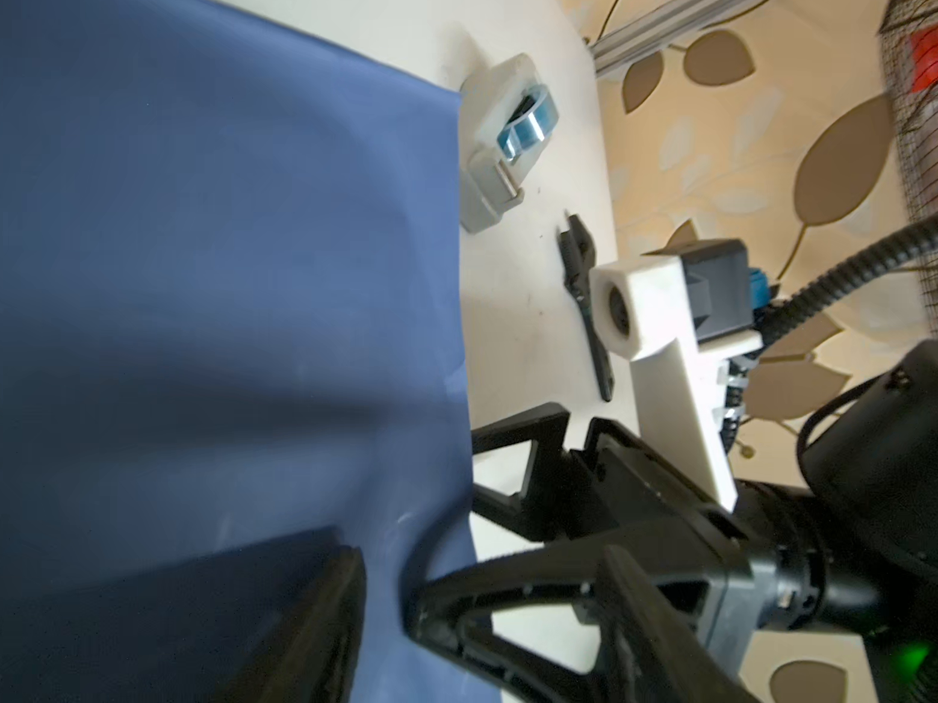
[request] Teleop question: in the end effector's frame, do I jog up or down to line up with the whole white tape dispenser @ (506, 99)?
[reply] Up.
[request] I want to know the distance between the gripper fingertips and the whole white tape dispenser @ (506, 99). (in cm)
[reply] 26.1 centimeters.
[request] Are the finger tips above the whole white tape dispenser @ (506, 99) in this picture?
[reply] No.
